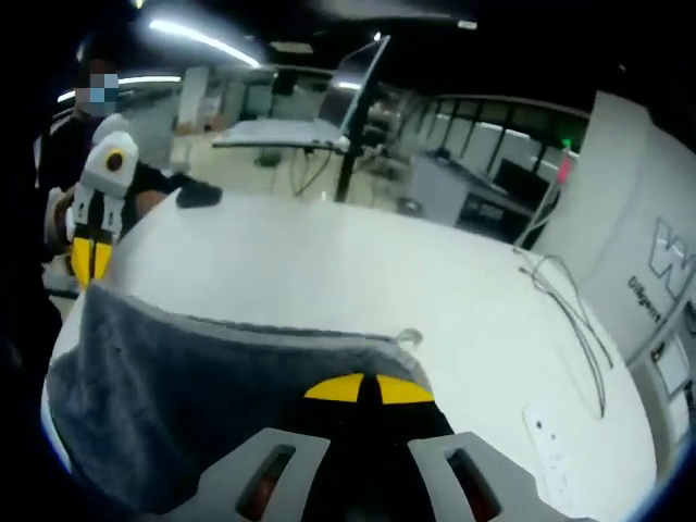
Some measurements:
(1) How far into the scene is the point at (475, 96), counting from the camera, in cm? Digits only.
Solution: 323.0
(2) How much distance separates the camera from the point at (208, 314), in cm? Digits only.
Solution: 18.7
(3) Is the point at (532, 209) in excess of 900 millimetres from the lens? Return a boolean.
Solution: True
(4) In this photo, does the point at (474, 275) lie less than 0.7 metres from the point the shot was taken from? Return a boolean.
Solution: True
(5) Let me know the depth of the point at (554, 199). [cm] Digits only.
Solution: 164.5
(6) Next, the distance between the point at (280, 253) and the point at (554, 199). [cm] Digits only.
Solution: 255.9
